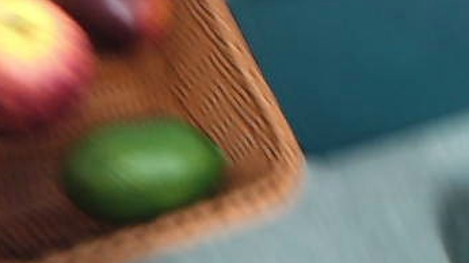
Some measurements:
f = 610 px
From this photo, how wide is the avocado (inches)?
approx. 2.1 inches
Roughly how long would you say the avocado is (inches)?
approx. 3.2 inches
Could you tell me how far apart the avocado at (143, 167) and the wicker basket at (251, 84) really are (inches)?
approx. 3.3 inches
